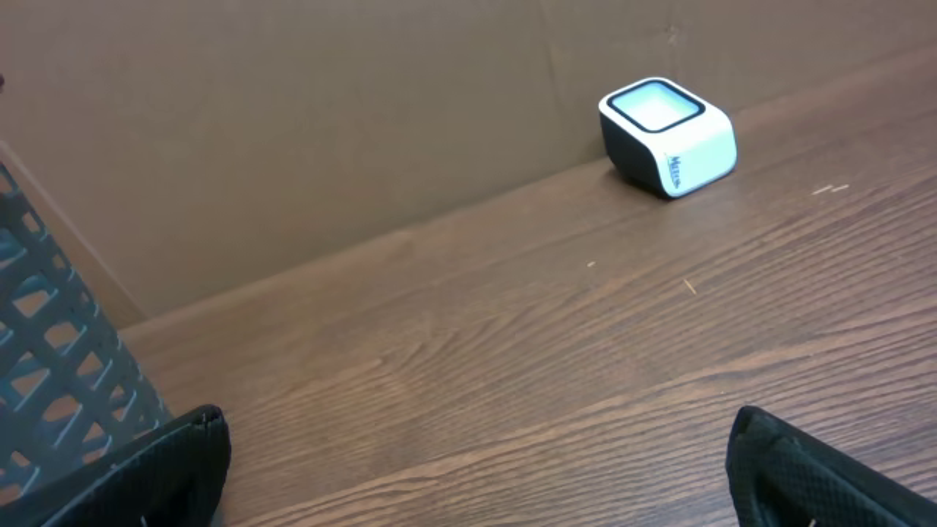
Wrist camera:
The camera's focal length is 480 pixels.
Q1. Nudging the white barcode scanner so it sits further from the image's vertical centre line means moving it which way, left or right?
A1. right

Q2. Mirror this picture across its vertical midline: is the white barcode scanner now right or left of centre?
A2. left

